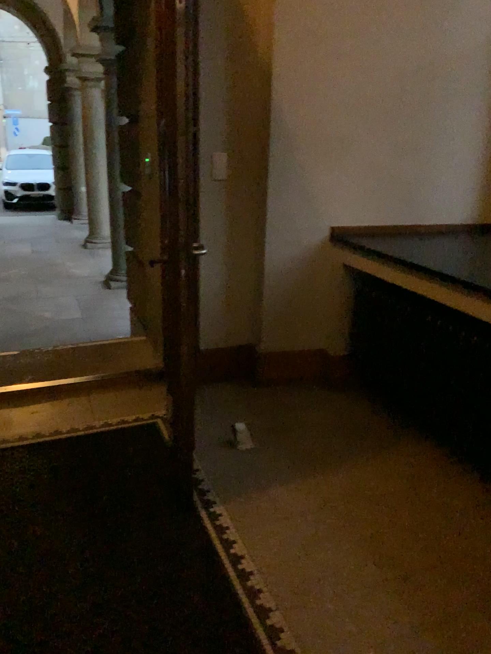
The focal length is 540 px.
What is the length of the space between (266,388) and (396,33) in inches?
80.1

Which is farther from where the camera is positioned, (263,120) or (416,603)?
(263,120)

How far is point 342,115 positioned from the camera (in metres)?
2.86

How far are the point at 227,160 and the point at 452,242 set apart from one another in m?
1.43

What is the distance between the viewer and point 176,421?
2.06 m

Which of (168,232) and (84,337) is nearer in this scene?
(168,232)

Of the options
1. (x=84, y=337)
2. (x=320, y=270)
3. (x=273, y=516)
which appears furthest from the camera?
(x=84, y=337)

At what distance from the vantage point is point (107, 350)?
3.57 metres

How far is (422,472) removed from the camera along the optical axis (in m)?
2.43

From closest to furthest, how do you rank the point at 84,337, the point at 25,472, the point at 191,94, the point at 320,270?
the point at 191,94 < the point at 25,472 < the point at 320,270 < the point at 84,337

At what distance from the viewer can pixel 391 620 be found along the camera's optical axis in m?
1.68

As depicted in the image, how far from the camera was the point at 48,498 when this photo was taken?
2.20m

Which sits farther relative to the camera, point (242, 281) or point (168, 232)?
point (242, 281)

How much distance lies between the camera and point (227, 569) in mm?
1855

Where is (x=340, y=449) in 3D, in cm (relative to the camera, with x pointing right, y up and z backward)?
(46, -63, -260)

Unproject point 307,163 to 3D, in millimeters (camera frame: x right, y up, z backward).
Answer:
(335, 840, -2900)

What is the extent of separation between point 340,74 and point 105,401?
7.02 feet

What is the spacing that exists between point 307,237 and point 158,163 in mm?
1432

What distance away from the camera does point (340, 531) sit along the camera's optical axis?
205 centimetres

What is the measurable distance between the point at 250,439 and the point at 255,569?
0.86 meters

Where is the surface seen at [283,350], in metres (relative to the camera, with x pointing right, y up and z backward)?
(0.24, -0.18, -3.23)

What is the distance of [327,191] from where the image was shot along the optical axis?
9.78ft

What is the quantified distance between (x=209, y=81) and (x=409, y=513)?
7.31 feet
